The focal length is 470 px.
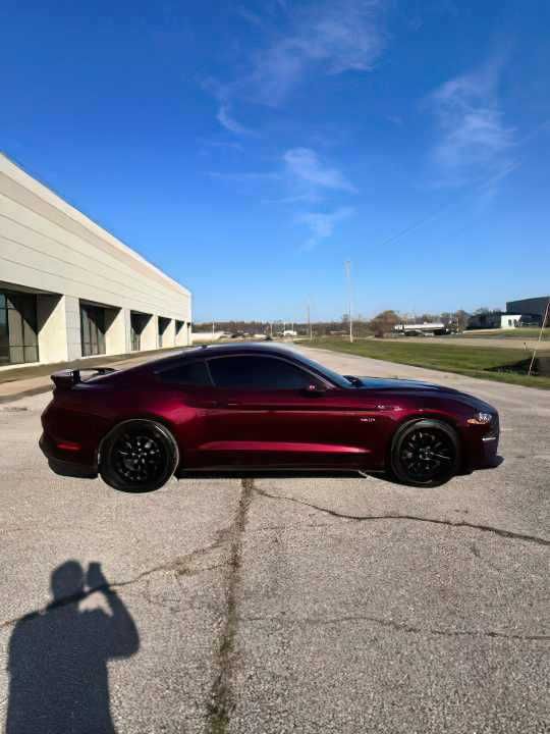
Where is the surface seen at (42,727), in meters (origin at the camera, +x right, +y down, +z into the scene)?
(-0.91, 1.41, 1.83)

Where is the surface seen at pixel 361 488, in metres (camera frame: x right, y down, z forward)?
(0.85, 1.21, 4.62)

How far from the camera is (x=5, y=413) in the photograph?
968 cm

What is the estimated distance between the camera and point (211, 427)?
4457 mm

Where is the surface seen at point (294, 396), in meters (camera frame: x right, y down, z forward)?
(0.19, 0.28, 4.57)

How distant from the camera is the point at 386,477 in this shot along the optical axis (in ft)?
16.2

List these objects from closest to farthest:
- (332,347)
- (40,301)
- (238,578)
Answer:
(238,578)
(40,301)
(332,347)

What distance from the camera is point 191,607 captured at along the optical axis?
2621 millimetres

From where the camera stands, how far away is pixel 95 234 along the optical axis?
106 ft

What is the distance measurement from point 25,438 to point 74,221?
24.7 metres

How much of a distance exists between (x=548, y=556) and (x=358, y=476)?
2069 mm

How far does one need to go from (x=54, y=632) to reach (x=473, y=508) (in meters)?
3.35

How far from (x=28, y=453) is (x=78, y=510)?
266 centimetres

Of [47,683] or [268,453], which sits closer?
[47,683]

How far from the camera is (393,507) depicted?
412 cm

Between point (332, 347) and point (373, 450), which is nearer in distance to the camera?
point (373, 450)

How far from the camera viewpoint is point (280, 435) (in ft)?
14.7

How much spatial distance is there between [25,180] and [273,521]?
23986 mm

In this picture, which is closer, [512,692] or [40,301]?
[512,692]

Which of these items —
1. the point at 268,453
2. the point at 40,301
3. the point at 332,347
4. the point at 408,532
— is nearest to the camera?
the point at 408,532

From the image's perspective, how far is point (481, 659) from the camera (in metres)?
2.21

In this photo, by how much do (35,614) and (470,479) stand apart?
13.7ft

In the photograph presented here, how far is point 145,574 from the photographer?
297 centimetres
